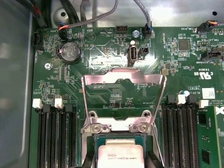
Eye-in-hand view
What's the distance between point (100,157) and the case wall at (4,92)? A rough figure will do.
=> Somewhere around 4 in.
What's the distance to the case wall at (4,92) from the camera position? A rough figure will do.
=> About 5 in.
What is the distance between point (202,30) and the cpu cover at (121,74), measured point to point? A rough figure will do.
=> Approximately 5 in.
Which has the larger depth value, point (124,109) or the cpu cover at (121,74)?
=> Probably point (124,109).
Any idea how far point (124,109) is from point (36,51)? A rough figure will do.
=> It comes to 4 in.
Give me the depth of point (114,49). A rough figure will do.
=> Roughly 7 in from the viewpoint.
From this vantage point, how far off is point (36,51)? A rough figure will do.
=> It's 7 in away.
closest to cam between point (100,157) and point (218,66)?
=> That would be point (100,157).
